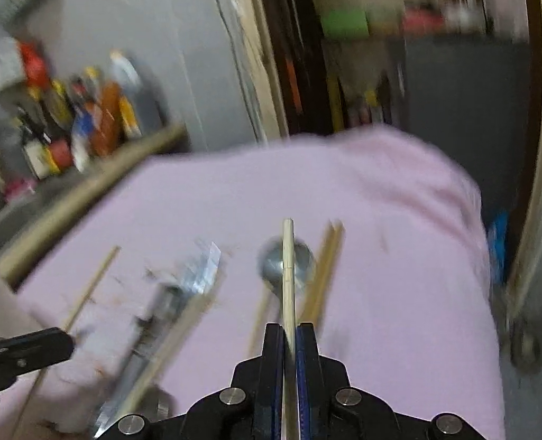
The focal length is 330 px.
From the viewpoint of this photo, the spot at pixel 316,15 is 139.8 cm away.
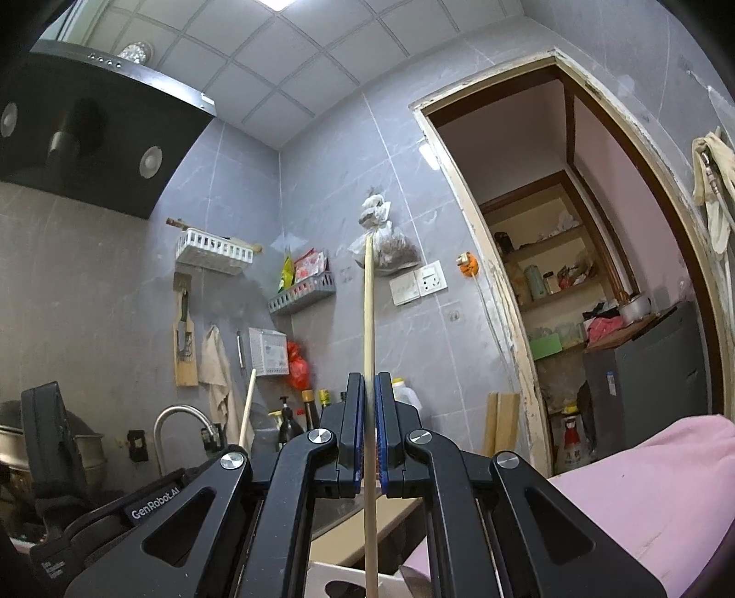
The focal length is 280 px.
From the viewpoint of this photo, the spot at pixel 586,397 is 114.7 cm away.
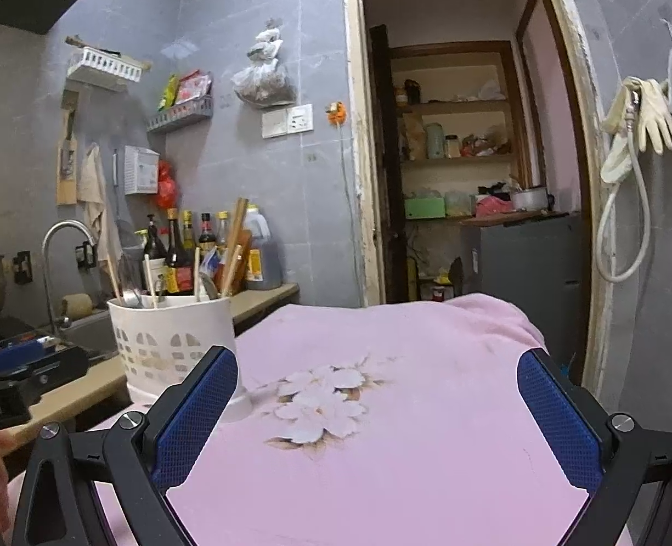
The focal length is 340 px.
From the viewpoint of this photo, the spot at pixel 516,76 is 168.7 cm away.
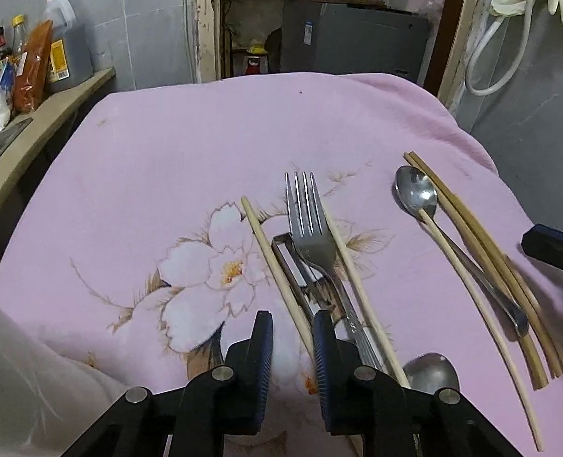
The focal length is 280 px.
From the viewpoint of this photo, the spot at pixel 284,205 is 18.8 cm away.
